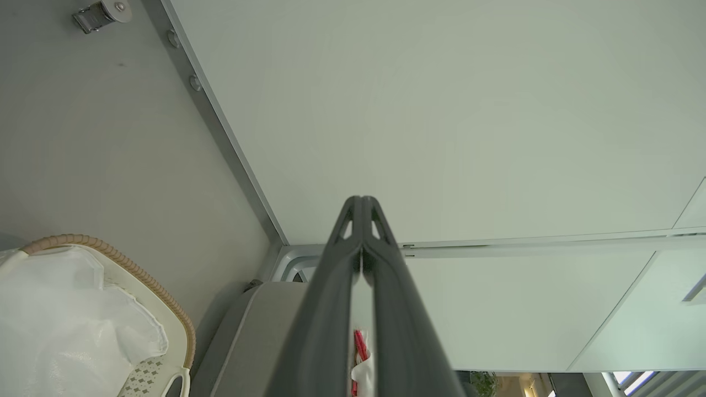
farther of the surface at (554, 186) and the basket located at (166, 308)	The surface at (554, 186).
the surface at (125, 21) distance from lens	45.1 cm.
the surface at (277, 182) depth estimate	75.7 cm.
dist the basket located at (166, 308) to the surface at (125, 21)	50.7 cm.
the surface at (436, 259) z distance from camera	87.7 cm.
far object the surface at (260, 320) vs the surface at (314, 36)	The surface at (260, 320).
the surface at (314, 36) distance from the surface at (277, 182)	37.6 cm.
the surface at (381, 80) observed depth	57.5 cm.
